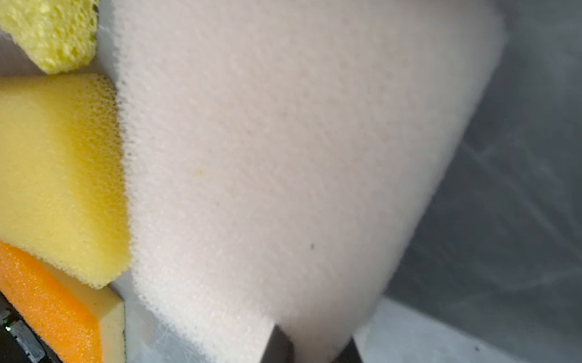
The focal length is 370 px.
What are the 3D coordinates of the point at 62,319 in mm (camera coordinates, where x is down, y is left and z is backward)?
(67, 121, -218)

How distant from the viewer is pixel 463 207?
3.22 inches

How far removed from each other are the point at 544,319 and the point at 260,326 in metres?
0.064

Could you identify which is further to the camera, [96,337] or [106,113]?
[96,337]

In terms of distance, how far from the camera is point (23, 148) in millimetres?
133

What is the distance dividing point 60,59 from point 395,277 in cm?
12.1

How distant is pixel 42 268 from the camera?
0.715 feet

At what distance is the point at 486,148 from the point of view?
0.239 feet

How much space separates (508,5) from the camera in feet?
0.193

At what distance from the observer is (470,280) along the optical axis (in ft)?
0.294

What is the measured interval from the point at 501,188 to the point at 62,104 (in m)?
0.127

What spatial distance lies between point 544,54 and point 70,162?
0.133m

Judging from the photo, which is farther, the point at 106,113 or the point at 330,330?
the point at 106,113

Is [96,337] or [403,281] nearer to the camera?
[403,281]

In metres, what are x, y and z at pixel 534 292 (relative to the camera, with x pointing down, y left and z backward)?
(0.022, -0.053, -0.082)

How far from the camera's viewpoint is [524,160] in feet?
0.230

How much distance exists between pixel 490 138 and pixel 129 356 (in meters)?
0.249

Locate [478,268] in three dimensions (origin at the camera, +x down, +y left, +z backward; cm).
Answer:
(1.8, -4.3, -8.7)

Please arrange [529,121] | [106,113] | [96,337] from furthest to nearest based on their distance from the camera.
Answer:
[96,337] → [106,113] → [529,121]

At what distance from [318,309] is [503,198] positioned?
4.4 centimetres

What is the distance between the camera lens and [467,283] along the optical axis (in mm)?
91

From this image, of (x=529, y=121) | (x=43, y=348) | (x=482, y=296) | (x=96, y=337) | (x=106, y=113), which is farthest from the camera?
(x=43, y=348)

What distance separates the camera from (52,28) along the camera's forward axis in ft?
0.367
